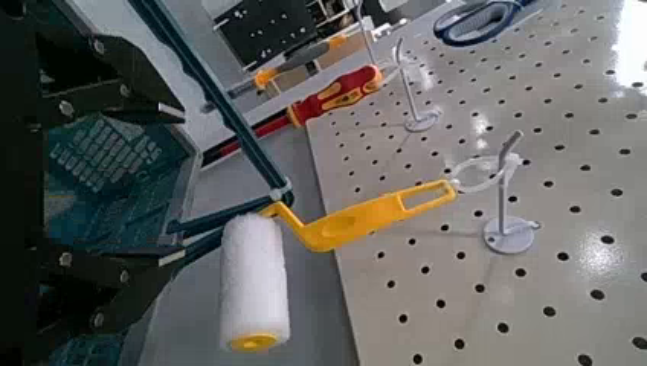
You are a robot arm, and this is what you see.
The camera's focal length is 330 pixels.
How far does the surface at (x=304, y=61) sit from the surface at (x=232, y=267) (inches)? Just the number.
14.0
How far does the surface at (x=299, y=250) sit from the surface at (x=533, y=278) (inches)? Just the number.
9.1
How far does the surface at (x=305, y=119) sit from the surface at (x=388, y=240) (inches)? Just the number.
5.9
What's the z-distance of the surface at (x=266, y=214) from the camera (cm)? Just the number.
24.3
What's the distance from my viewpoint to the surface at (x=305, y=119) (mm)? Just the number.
345
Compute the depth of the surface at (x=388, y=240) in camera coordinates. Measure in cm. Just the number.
29.1
